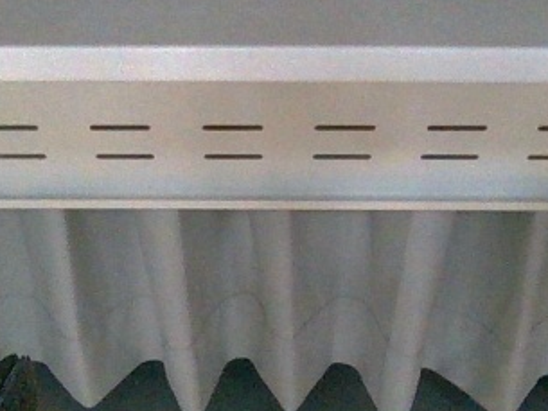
<question>Where along the depth axis is the spot at pixel (x=410, y=262), counting from the camera? [centimetres] Roughly is fine.</question>
<answer>65</answer>
<question>Camera-to-spot at pixel (x=473, y=280) range? [centimetres] Roughly is fine.</question>
<answer>76</answer>
<question>Using depth, how far is the spot at pixel (x=473, y=280) from the spot at pixel (x=536, y=284)? [centimetres] Roughly is fine.</question>
<answer>8</answer>
<question>So how far away from us is the spot at pixel (x=26, y=182) in this picture? [centimetres] Roughly is fine.</question>
<answer>55</answer>
<question>Is the spot at pixel (x=167, y=219) nearer to the camera than the spot at pixel (x=67, y=358), or the other way round?</question>
<answer>spot at pixel (x=167, y=219)</answer>
<question>Please tell me the depth of the spot at pixel (x=144, y=284) as seen from the camera. [centimetres] Roughly is fine.</question>
<answer>75</answer>
<question>So how far is the spot at pixel (x=144, y=284) from the spot at pixel (x=67, y=358)? [centimetres] Roughly is fine.</question>
<answer>11</answer>
<question>distance camera the spot at pixel (x=536, y=284)
[centimetres] Roughly is fine.</question>
<answer>70</answer>
